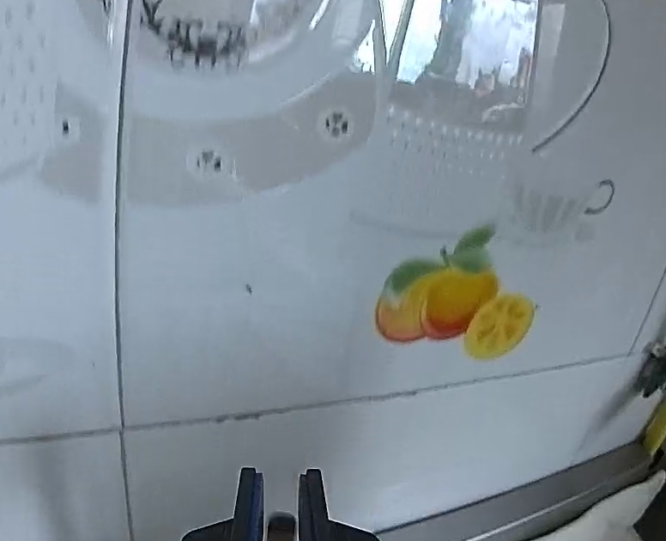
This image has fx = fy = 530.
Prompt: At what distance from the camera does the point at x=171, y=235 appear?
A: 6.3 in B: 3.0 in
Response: A

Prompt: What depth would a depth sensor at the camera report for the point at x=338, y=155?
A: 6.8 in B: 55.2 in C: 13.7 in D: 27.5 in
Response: A

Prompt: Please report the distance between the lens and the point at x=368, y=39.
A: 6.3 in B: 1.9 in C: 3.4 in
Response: A

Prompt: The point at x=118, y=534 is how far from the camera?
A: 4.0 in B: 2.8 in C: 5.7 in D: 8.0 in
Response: D

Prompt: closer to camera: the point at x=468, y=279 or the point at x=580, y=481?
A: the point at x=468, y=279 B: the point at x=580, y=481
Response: A

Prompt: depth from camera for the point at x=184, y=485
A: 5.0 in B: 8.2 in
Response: B

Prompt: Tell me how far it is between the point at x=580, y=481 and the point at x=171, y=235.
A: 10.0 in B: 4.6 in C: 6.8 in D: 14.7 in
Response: D

